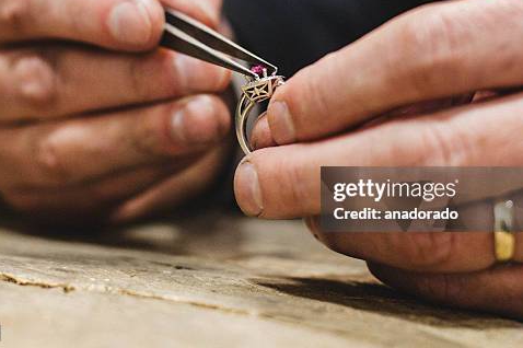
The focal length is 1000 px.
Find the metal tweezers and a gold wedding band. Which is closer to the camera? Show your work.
Metal tweezers: pixel (175, 23), depth ≈ 31.5 cm
Gold wedding band: pixel (503, 231), depth ≈ 24.5 cm
Comparison: 24.5 < 31.5
Closer to the camera: gold wedding band
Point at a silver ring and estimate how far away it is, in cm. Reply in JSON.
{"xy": [252, 101], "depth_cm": 26.9}
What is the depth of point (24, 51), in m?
0.357
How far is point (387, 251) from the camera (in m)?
0.252
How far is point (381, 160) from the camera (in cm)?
24.3
